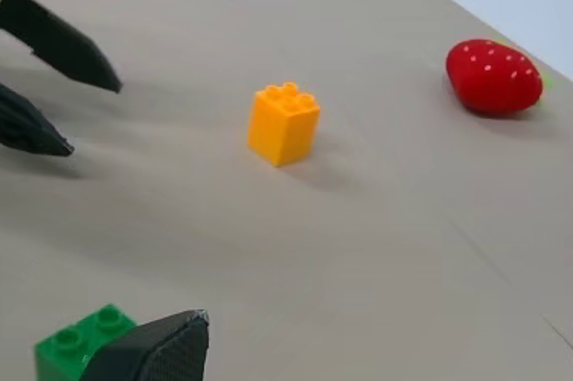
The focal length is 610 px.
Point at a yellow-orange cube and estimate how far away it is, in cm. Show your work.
Location: (285, 116)
Edge pixels: (275, 165), (291, 83)
Size in pixels = √((291 − 275)² + (165 − 83)²) = 84 px
Real size ≈ 5.2 cm
Depth = focal length × real size ÷ size in pixels = 610 × 5.2 ÷ 84 = 37.8 cm
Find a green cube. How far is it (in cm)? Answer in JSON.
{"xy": [64, 352], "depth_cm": 18.6}
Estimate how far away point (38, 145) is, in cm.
29.7
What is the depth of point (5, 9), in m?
0.33
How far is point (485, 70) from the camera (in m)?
0.53
